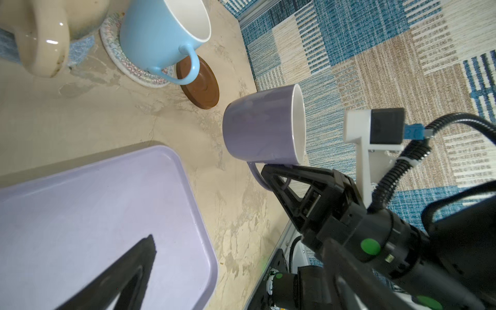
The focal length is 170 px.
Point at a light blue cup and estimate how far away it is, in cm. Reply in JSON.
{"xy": [166, 28], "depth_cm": 19.2}
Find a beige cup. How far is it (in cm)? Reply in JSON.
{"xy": [44, 23], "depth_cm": 11.4}
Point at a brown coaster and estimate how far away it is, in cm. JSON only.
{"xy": [200, 91], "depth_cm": 35.4}
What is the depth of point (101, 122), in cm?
20.1
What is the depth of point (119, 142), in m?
0.214
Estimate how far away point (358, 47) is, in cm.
51.7
